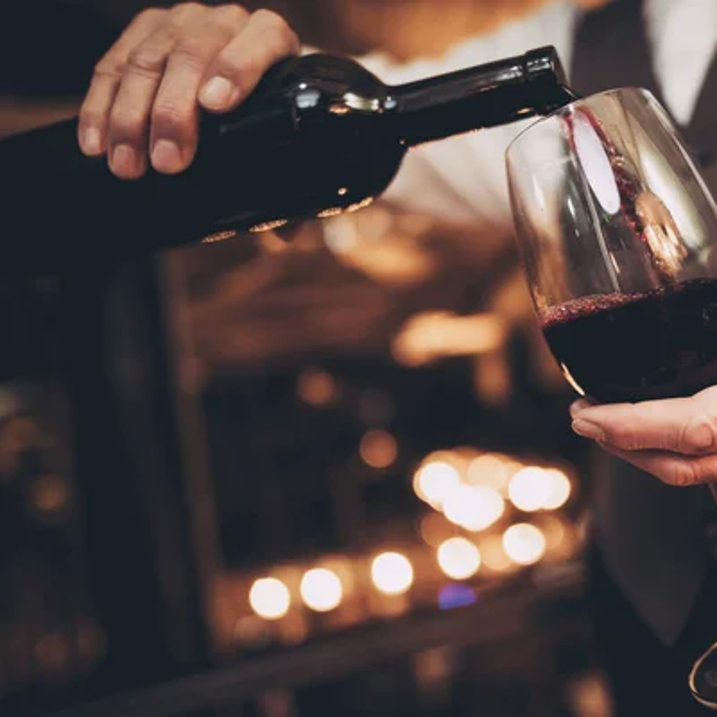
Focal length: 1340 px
Along the viewing direction, how far away is the bottle neck?
a) 104.9 centimeters
b) 72.9 centimeters
c) 150.8 centimeters
d) 50.7 centimeters
d
If you measured from the camera, would the wine glass at 664,343 or the point at 300,151 be closer?
a) the wine glass at 664,343
b) the point at 300,151
a
For this image, determine the depth of the point at 647,217.
a) 46.0 centimeters
b) 87.9 centimeters
c) 168.2 centimeters
d) 321.7 centimeters
a
How far does the camera sit from the point at 210,169?
a) 32.3 centimeters
b) 53.4 centimeters
c) 88.2 centimeters
b
camera to the point at 610,565 distance pls
a) 62.0 centimeters
b) 107.0 centimeters
a
how far away is the point at 610,565 from the wine glass at 664,343
a) 30.2 centimeters
b) 7.5 centimeters
c) 19.0 centimeters
d) 11.9 centimeters
c
